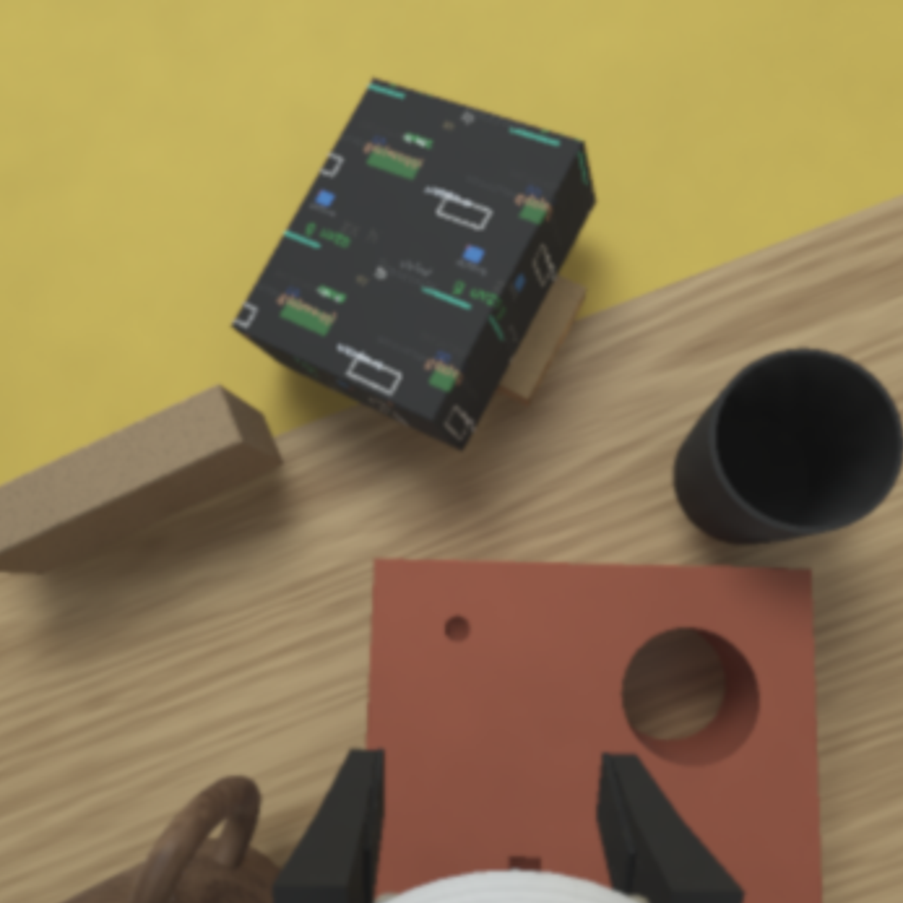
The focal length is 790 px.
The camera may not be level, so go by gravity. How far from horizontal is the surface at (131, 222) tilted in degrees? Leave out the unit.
0
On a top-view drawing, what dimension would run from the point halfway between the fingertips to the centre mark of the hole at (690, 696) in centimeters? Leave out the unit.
5.3
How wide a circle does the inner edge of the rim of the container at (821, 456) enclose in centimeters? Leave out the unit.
4.6
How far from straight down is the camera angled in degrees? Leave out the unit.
12
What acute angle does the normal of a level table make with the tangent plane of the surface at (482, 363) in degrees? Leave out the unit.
12
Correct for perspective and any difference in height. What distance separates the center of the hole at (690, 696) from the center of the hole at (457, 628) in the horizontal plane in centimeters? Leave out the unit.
6.9
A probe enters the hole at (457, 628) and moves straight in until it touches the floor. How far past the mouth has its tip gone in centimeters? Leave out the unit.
0.5
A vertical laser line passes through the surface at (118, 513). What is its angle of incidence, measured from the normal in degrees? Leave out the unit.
89
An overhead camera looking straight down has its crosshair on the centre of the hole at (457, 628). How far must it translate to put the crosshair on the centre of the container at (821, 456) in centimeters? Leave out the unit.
10.6
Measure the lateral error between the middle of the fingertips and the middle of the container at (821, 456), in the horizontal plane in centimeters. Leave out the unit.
11.3
